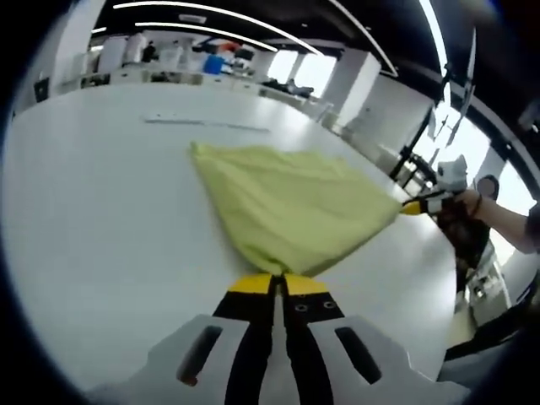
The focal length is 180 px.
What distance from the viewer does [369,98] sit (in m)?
3.86

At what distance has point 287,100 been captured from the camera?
2637 millimetres

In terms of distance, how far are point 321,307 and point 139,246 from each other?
0.410 ft

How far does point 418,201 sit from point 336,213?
223mm

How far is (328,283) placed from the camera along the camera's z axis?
13.7 cm

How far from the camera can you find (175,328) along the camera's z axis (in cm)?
7.1

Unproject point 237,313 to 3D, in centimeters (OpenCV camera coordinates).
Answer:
(-1.8, 5.2, 6.8)

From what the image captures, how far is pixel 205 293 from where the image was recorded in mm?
98

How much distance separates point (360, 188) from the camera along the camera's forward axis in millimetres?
318

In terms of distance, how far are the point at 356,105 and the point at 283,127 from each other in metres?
4.38

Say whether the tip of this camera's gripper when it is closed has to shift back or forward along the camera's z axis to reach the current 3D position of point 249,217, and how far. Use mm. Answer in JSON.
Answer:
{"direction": "forward", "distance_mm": 30}

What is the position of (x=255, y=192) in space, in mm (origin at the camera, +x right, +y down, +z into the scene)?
(-23, -6, 186)

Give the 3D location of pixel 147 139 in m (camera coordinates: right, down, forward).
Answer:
(-0.189, -0.086, 0.201)

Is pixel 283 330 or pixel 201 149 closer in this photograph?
pixel 283 330

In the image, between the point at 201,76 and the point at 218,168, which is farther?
the point at 201,76

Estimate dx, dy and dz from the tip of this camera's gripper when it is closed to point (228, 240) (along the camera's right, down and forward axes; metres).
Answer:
(-0.036, -0.016, 0.013)

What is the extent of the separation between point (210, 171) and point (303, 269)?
14.3 cm

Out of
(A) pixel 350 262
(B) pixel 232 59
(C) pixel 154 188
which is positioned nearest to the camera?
(C) pixel 154 188

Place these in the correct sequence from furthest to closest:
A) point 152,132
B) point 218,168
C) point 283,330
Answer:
point 152,132
point 218,168
point 283,330

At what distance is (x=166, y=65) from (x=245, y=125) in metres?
1.95

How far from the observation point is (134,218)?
113 mm

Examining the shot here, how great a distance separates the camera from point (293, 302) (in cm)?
7.8

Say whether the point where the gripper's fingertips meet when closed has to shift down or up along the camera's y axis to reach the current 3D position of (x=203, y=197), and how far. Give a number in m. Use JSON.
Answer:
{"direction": "up", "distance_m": 0.052}

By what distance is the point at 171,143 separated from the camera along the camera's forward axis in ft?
0.71

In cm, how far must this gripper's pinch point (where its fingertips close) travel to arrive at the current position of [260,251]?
1.6

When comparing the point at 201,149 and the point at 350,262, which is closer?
the point at 350,262

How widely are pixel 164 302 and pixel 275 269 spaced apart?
0.08 m
